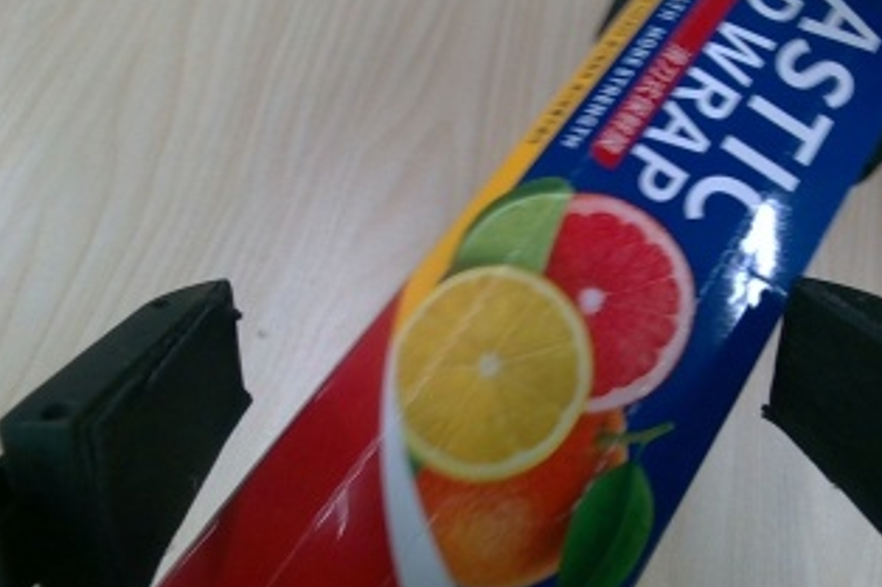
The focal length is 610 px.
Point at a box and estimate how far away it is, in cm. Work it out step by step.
Pixel: (554, 366)
Edge pixels: (477, 197), (732, 400)
Span in pixels = sqrt((732 - 477)**2 + (400 - 197)**2) = 326 px
Real span ~ 5.1 cm
Distance from the camera = focal length * real span / span in pixels = 610 * 5.1 / 326 = 9.5 cm
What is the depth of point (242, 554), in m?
0.08
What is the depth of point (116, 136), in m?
0.24
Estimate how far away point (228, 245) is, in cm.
23.0
